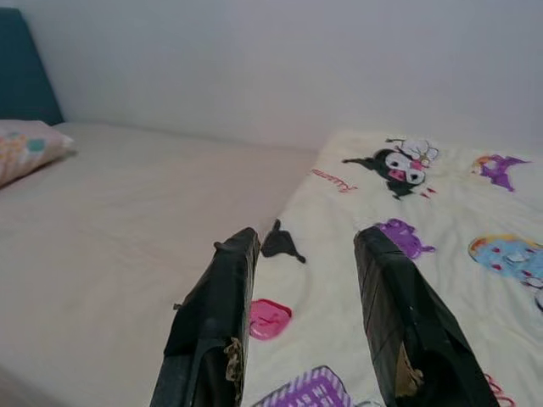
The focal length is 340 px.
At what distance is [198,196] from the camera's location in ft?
2.985

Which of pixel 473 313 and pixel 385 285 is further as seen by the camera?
pixel 473 313

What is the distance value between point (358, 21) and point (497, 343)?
77.2 centimetres

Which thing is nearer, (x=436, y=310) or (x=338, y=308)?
(x=436, y=310)

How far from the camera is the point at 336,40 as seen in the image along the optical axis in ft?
3.004

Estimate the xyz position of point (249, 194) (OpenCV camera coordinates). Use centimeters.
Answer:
(-5.4, -1.6, 90.3)

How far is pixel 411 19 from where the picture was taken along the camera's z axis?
2.727 ft

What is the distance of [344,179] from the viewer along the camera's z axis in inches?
33.34

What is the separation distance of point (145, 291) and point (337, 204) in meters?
0.426

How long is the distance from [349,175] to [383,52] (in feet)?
1.091

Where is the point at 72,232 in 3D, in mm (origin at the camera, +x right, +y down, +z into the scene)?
(-474, 76, 825)

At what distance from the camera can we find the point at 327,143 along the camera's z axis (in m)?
1.074

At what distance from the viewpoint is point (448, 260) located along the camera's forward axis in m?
0.604

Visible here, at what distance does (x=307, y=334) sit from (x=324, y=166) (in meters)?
0.523

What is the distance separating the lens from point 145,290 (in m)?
0.648

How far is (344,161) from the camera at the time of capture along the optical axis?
36.19 inches

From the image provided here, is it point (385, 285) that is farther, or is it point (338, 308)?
point (338, 308)
